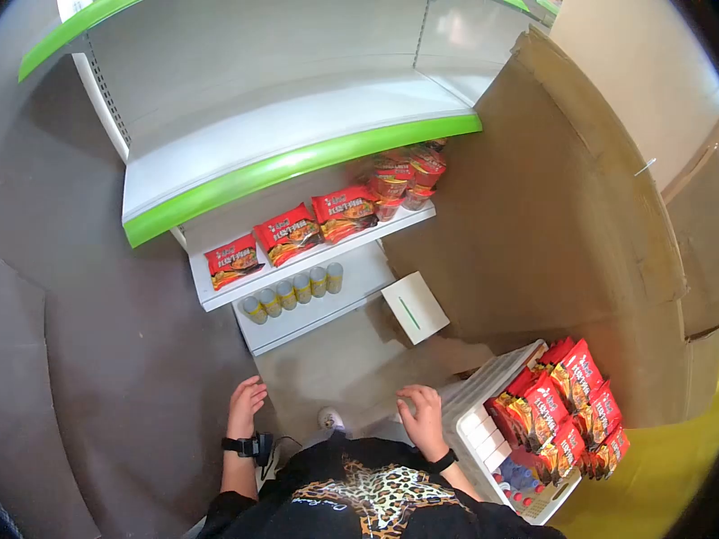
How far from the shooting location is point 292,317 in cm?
133.8

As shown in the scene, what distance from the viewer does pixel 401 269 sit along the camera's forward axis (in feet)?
4.52

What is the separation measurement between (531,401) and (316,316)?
3.683ft

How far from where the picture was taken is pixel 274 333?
1277mm

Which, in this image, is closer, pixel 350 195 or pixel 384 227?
pixel 350 195

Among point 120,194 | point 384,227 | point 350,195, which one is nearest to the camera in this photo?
point 120,194

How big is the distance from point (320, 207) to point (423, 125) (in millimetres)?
391

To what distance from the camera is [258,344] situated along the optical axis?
1.23 metres

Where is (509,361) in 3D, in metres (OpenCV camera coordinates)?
(0.494, 0.300, 0.772)

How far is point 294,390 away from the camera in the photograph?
1250mm

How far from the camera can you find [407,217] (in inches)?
37.43

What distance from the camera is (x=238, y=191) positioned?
17.47 inches

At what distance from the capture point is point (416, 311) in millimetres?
1204

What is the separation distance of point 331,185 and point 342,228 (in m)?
0.16

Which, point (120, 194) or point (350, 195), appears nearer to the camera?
point (120, 194)

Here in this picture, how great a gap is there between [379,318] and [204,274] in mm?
946

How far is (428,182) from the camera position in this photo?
837 mm

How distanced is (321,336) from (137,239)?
3.618 feet

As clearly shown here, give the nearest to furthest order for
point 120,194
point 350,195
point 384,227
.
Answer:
point 120,194, point 350,195, point 384,227

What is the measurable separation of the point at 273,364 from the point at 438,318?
0.85 metres

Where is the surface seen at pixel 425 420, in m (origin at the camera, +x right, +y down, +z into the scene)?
(0.111, 0.246, 0.393)

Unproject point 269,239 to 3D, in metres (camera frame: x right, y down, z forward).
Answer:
(-0.263, -0.086, 0.774)
